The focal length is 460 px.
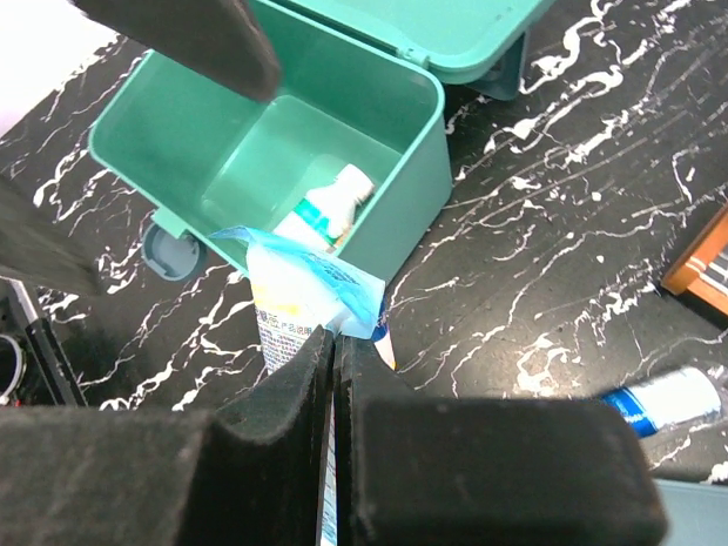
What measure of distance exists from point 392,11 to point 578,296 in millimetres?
247

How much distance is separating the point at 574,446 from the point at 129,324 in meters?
0.458

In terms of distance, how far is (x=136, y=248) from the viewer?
44.5 cm

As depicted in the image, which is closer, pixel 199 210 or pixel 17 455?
pixel 17 455

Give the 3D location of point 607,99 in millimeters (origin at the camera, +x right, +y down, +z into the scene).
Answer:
(191, -136, 361)

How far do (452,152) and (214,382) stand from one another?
0.910ft

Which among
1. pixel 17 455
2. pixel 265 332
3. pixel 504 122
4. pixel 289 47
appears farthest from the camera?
pixel 504 122

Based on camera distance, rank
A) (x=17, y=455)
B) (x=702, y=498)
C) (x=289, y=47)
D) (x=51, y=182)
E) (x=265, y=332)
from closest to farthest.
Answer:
(x=17, y=455)
(x=265, y=332)
(x=702, y=498)
(x=289, y=47)
(x=51, y=182)

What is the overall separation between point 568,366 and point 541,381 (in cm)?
2.1

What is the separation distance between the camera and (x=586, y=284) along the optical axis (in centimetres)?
33.1

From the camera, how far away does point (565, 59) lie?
1.244 feet

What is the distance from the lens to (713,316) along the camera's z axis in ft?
1.000

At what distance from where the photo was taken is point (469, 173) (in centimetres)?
37.6

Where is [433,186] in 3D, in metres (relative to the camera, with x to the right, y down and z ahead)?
(0.048, -0.060, 0.319)

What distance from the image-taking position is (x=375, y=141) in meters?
0.403

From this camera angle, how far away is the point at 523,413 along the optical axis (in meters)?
0.033

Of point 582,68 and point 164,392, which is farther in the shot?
point 164,392

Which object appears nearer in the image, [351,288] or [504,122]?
[351,288]

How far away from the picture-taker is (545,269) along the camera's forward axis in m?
0.341

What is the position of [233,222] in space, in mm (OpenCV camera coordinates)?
(-120, -46, 421)

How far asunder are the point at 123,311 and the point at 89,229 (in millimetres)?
104

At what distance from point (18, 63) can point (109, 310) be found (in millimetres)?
325

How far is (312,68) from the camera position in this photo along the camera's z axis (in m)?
0.358
